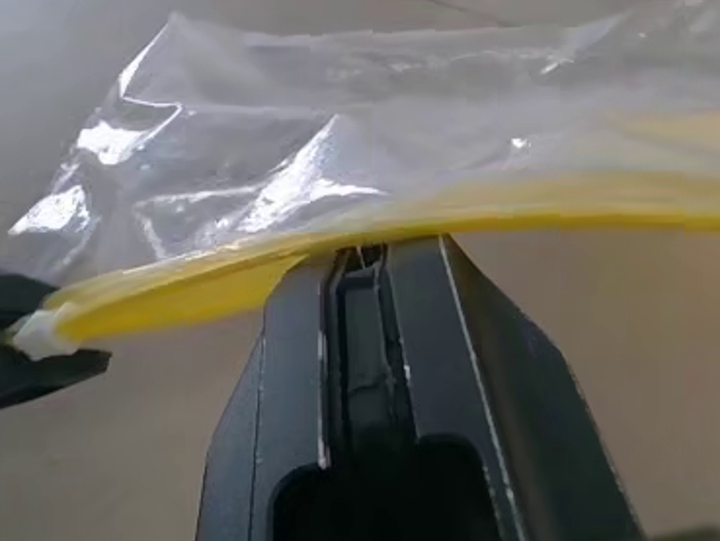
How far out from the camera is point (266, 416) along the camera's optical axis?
6.7 cm

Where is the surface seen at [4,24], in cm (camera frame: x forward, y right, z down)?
(33.9, -16.6, -11.4)

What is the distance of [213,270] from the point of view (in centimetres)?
10.6

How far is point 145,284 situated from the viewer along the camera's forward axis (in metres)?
0.112

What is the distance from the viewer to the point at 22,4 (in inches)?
13.81

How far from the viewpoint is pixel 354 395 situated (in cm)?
6.8

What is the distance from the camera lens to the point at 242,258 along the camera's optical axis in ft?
0.334

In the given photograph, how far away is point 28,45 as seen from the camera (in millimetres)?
325

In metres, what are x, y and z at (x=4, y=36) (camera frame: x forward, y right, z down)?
(0.330, -0.161, -0.106)

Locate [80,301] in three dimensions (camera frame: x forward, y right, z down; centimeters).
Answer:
(13.2, -4.9, 0.5)

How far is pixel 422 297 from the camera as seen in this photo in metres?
0.072

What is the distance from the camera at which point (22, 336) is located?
13.4 centimetres
